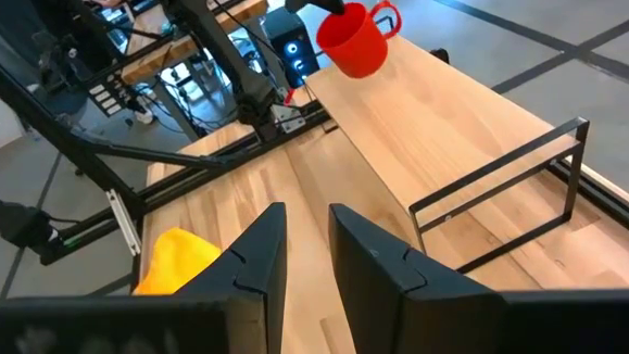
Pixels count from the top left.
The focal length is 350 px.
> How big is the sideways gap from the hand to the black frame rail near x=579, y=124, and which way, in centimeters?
right 29.7 centimeters
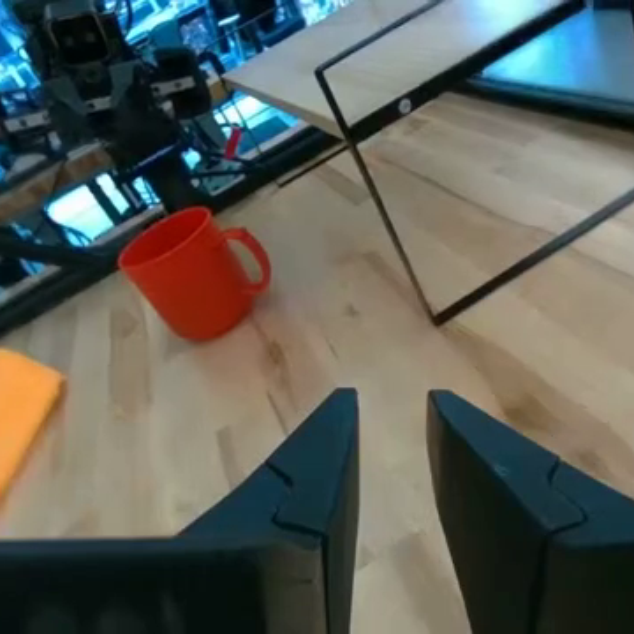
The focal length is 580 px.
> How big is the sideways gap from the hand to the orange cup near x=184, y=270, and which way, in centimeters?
left 14.5 centimeters
